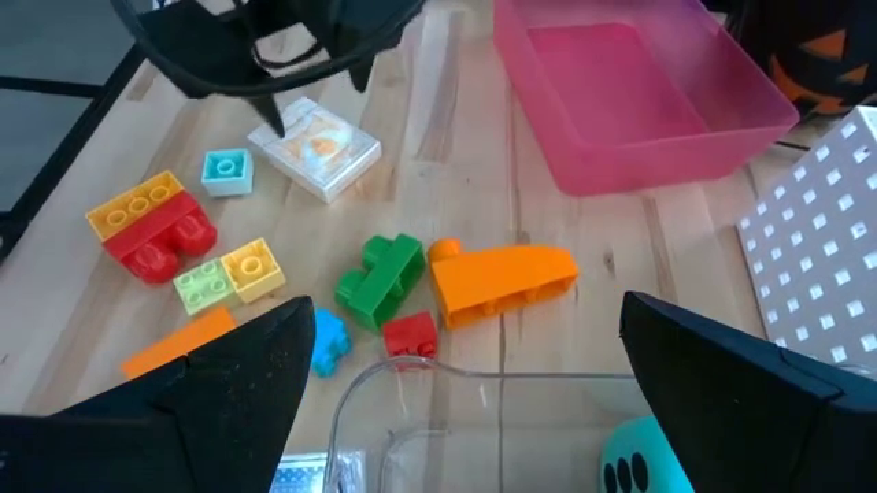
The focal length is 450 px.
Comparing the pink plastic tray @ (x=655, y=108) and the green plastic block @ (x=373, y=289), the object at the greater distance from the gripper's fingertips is the pink plastic tray.
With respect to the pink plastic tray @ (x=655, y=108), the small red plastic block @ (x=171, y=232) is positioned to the left in the frame.
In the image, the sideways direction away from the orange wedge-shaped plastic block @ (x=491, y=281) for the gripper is left.
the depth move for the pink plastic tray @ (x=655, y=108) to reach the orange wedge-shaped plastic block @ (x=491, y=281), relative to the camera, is closer
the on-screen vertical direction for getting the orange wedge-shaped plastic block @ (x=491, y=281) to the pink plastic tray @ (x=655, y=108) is up
